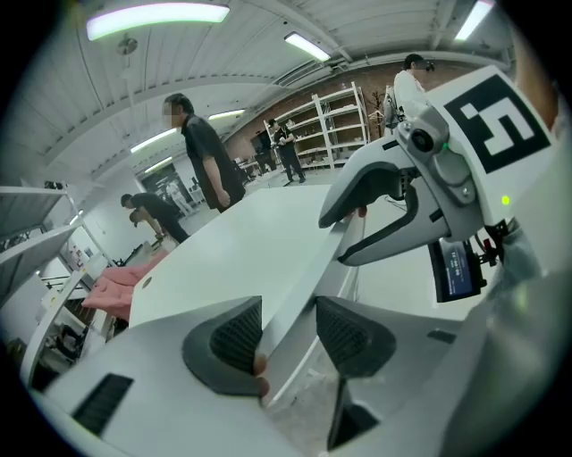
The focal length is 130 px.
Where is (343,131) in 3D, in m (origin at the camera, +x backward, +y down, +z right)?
(-3.202, -2.791, 1.605)

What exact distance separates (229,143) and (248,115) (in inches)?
81.85

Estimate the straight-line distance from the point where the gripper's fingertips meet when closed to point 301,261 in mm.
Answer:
136

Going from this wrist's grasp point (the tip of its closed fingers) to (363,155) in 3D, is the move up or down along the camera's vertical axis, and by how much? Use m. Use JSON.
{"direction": "up", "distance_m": 0.119}

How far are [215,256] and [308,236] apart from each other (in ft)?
0.857

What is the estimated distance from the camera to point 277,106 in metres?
3.662

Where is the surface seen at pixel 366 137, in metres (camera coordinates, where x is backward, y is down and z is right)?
(-2.827, -2.386, 2.072)

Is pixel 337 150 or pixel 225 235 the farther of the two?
pixel 337 150

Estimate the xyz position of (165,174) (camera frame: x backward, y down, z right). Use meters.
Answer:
(-4.325, -2.311, -5.152)

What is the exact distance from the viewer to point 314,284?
4.18 inches

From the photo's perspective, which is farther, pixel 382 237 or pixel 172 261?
pixel 172 261

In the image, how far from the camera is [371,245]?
0.096 meters

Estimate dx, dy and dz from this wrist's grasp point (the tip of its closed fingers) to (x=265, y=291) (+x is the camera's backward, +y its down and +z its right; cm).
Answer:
(-10.3, 5.2, -4.4)

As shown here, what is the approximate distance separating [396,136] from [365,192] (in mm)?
61

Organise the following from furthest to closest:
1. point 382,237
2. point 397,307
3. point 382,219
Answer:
point 382,219 > point 397,307 > point 382,237

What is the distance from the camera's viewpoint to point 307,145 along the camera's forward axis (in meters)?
3.886

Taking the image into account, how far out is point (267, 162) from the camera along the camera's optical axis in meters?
3.842

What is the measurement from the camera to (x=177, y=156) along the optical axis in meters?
4.494

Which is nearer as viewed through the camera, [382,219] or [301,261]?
[301,261]

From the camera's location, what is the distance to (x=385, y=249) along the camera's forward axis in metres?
0.089

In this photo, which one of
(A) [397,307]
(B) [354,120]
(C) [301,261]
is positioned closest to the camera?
(C) [301,261]

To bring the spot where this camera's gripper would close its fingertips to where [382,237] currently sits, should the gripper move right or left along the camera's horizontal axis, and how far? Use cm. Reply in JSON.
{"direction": "right", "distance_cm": 6.5}

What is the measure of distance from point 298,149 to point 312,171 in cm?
94.7

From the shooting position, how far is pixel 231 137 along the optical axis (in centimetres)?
558.0

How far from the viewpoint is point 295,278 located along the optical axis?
21.7 centimetres

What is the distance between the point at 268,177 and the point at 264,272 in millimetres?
3103

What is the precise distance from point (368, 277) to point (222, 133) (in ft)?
24.001
